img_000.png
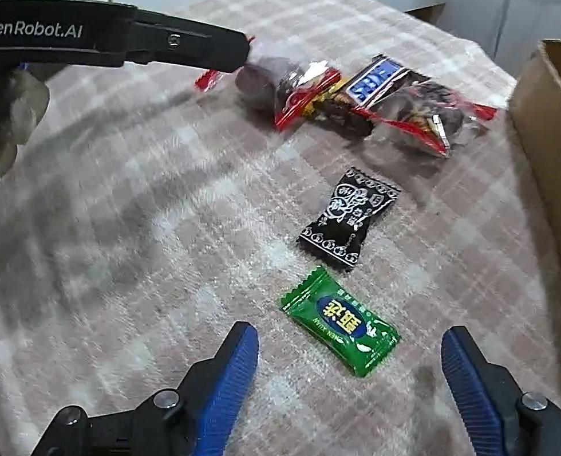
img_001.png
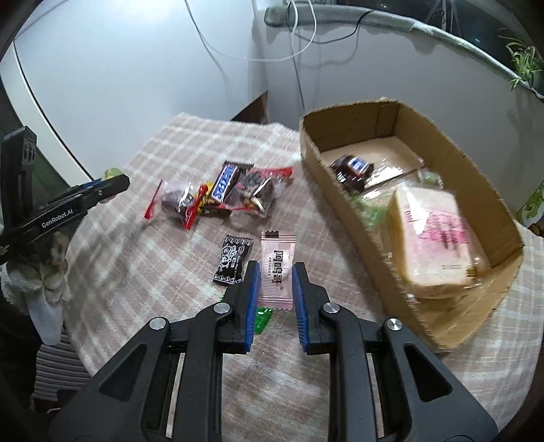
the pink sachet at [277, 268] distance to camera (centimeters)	12
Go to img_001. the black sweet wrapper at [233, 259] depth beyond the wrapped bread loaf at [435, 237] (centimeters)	6
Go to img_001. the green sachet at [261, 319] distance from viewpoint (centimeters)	16
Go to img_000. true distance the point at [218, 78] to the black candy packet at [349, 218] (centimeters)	14
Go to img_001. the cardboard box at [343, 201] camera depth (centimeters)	16
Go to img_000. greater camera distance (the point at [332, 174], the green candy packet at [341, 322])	point at [332, 174]
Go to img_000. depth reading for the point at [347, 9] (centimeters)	28
